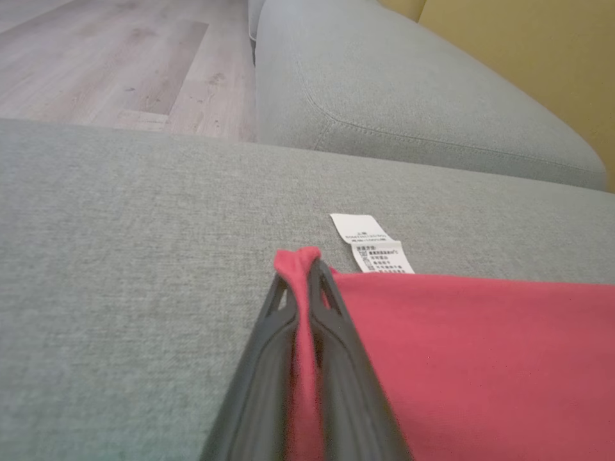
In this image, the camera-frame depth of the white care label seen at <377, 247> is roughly 15 centimetres.
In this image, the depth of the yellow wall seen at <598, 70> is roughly 60 centimetres.
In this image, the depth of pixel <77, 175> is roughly 15 centimetres.
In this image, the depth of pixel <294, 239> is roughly 14 centimetres.
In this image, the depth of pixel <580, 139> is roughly 54 centimetres.
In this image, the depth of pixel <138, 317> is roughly 10 centimetres.
